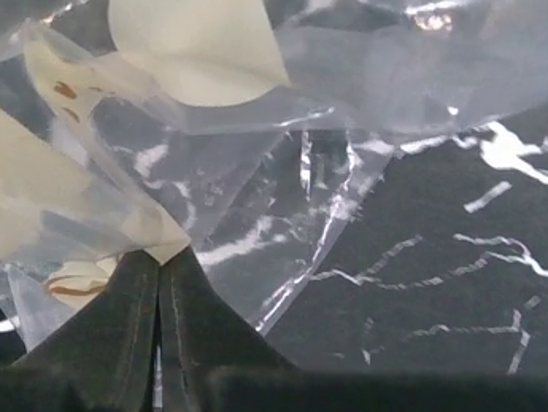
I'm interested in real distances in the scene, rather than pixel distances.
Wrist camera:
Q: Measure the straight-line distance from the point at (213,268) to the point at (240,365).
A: 0.106 m
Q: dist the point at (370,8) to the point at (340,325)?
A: 0.086 m
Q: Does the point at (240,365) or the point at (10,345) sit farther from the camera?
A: the point at (10,345)
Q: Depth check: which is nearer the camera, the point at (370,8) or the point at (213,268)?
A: the point at (370,8)
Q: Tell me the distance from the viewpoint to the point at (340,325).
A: 0.195 m
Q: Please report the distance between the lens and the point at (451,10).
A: 0.155 m
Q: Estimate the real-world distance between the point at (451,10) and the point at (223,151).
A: 0.061 m
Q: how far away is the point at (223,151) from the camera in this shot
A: 0.170 m
